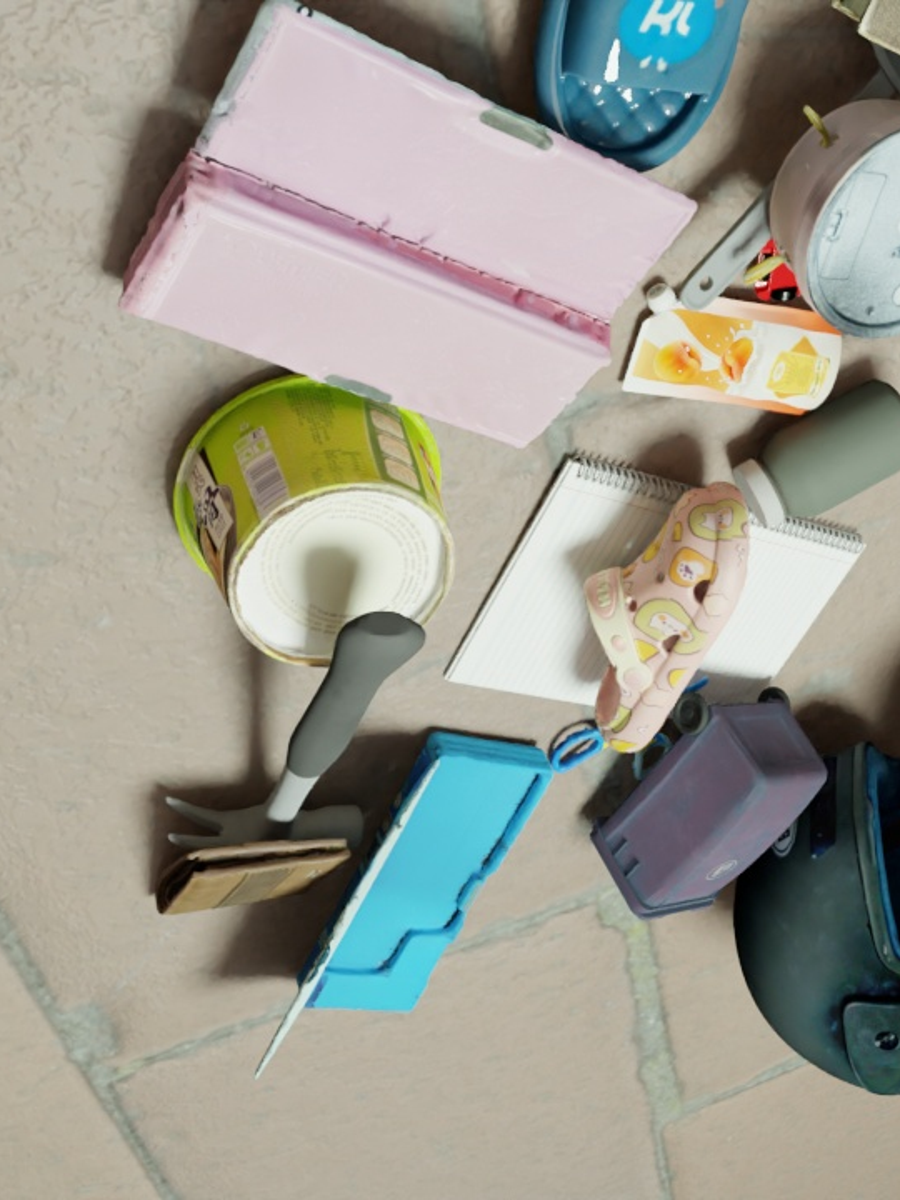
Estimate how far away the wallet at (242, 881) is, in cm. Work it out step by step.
Opposite edges: (158, 887), (349, 858)
True size across the view ≈ 12.2 cm
Apparent size = √((349 - 158)² + (887 - 858)²) = 193 px
Focal length ≈ 1530 px
Depth = focal length × true size / apparent size = 1530 × 12.2 / 193 = 96.7 cm
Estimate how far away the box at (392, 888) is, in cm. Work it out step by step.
Opposite edges: (445, 731), (262, 1075)
True size across the view ≈ 26.3 cm
Apparent size = √((445 - 262)² + (1075 - 731)²) = 390 px
Depth = focal length × true size / apparent size = 1530 × 26.3 / 390 = 103.2 cm
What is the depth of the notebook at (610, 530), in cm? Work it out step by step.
Opposite edges: (446, 680), (863, 543)
True size across the view ≈ 28.9 cm
Apparent size = √((863 - 446)² + (680 - 543)²) = 439 px
Depth = focal length × true size / apparent size = 1530 × 28.9 / 439 = 100.7 cm
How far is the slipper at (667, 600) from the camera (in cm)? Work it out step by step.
Opposite edges: (737, 486), (597, 727)
True size across the view ≈ 17.1 cm
Apparent size = √((737 - 597)² + (727 - 486)²) = 279 px
Depth = focal length × true size / apparent size = 1530 × 17.1 / 279 = 93.8 cm
